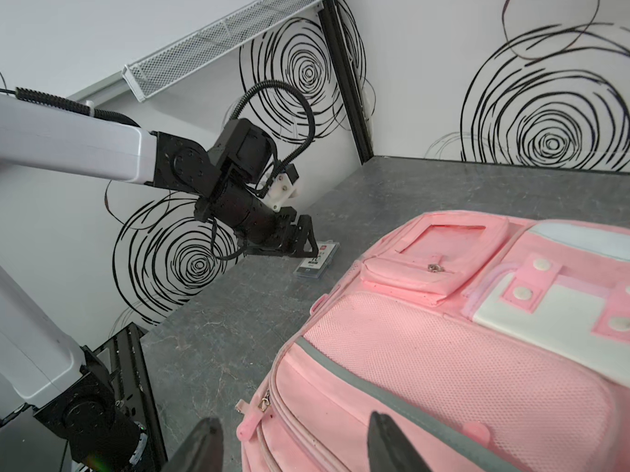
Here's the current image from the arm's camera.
Say how far the tool tip is from the student bag @ (509, 361). (Unit: mm) Format: JSON
Answer:
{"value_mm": 190}
